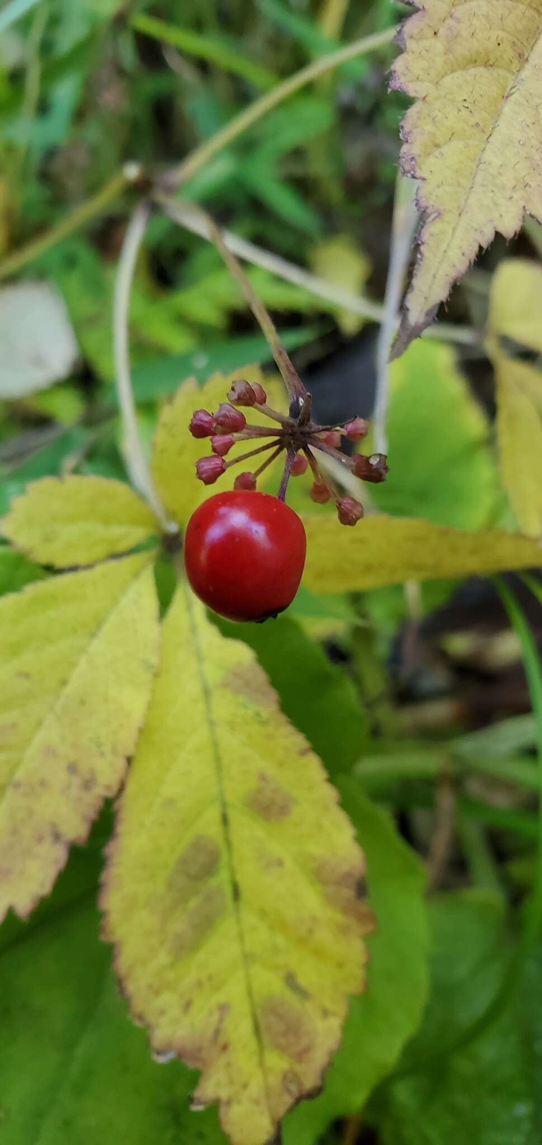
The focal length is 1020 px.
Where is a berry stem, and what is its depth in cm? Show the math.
Location: (262, 318)
Edges: (199, 208), (302, 406)
Size in the image = sqrt((302 - 199)**2 + (406 - 208)**2) = 223 px
Physical size ~ 1.7 cm
Depth = focal length * physical size / size in the image = 1020 * 1.7 / 223 = 7.8 cm
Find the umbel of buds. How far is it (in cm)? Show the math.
Location: (284, 440)
Edges: (193, 417), (383, 476)
Size in the image = sqrt((383 - 193)**2 + (476 - 417)**2) = 199 px
Physical size ~ 1.4 cm
Depth = focal length * physical size / size in the image = 1020 * 1.4 / 199 = 7.2 cm
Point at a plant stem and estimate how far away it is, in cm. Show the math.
Location: (124, 363)
Edges: (140, 203), (168, 530)
Size in the image = sqrt((168 - 140)**2 + (530 - 203)**2) = 328 px
Physical size ~ 3.4 cm
Depth = focal length * physical size / size in the image = 1020 * 3.4 / 328 = 10.6 cm
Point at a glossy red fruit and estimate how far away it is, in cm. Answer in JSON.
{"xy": [244, 554], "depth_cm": 6.7}
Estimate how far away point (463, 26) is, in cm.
6.9
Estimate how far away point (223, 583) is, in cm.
6.8
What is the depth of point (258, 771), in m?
0.08
